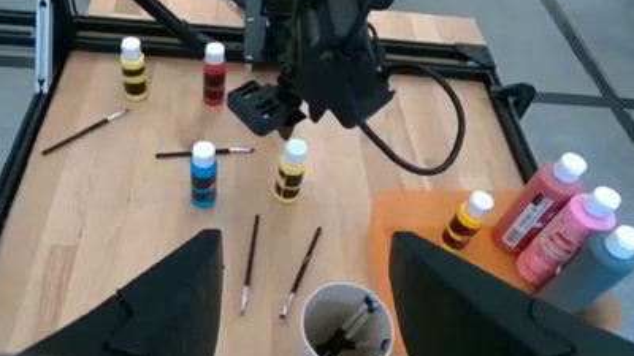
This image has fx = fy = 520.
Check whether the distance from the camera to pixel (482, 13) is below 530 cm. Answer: Yes
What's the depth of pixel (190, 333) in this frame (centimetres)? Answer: 7.7 cm
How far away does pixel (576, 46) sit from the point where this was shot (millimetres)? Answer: 2682 mm
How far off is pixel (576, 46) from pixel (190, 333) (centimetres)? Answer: 298.9 cm
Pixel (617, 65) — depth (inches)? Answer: 103.3 in
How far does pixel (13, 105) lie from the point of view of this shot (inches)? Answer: 69.4 in
